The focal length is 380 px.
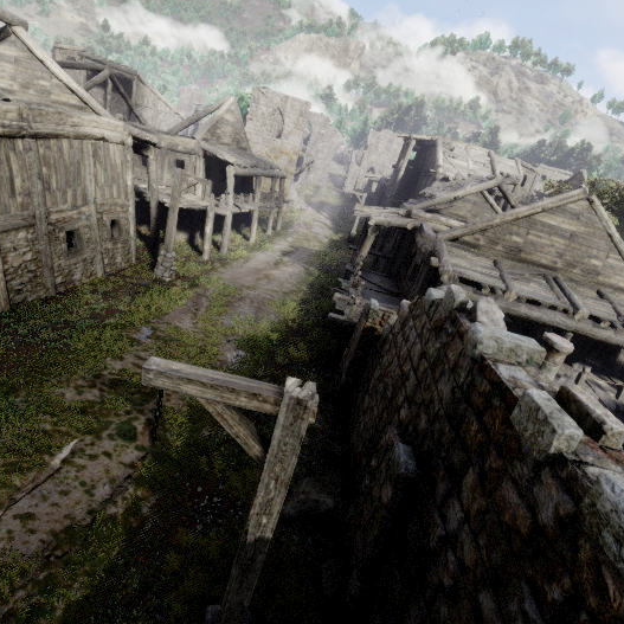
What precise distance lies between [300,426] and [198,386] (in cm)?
97

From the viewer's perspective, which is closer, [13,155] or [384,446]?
[384,446]

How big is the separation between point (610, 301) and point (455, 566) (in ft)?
44.8

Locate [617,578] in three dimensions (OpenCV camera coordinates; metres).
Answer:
(1.72, 1.49, 2.17)

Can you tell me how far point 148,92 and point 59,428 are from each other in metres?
44.4

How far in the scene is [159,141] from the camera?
2193cm

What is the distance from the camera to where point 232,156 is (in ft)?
76.0

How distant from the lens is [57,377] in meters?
9.40

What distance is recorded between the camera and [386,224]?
18255 millimetres

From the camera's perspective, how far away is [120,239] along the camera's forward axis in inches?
635

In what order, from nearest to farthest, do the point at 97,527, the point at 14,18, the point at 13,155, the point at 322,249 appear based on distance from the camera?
1. the point at 97,527
2. the point at 13,155
3. the point at 14,18
4. the point at 322,249

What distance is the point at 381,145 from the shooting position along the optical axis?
6139 cm

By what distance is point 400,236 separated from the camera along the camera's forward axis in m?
22.4

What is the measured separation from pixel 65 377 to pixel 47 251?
524 cm

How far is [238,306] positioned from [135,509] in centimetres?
988

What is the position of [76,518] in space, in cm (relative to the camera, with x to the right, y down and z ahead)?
(-396, 346, 649)

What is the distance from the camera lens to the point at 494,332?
440 cm

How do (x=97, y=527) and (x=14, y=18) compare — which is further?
(x=14, y=18)

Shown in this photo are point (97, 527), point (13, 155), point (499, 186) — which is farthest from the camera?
point (499, 186)

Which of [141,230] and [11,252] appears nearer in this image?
[11,252]

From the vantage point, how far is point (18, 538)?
6.00 m

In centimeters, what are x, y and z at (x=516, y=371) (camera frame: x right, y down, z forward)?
(219, 63, 407)

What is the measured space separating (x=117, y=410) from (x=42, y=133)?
28.7 ft
